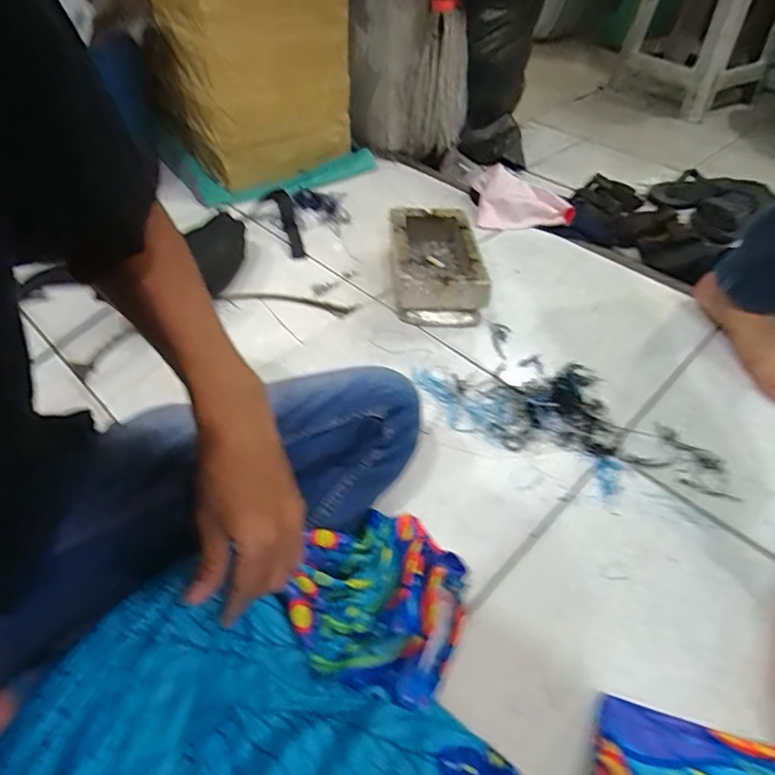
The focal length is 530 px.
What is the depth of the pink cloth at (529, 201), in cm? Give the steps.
Edge pixels: (477, 207), (573, 207)
True span ≈ 18.6 cm
Span in the image = 573 − 477 = 96 px
Depth = focal length × true span ÷ span in the image = 530 × 18.6 ÷ 96 = 102.7 cm
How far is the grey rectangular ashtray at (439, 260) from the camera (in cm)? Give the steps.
Edge pixels: (439, 207), (439, 326)
True span ≈ 18.3 cm
Span in the image = 326 − 207 = 119 px
Depth = focal length × true span ÷ span in the image = 530 × 18.3 ÷ 119 = 81.5 cm
